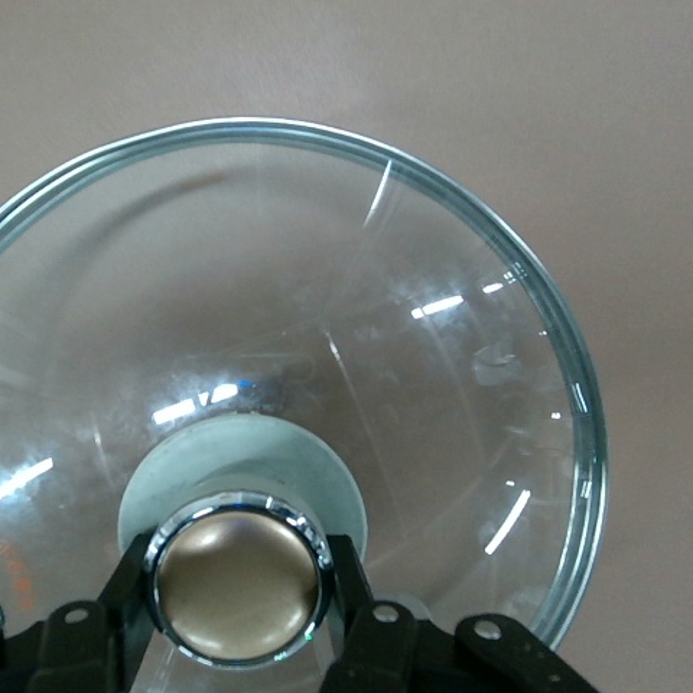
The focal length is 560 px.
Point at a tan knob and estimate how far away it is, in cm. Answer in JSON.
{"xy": [236, 573], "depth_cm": 12.9}
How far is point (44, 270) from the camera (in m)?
0.18
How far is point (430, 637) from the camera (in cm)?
11.4
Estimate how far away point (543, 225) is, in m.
0.24
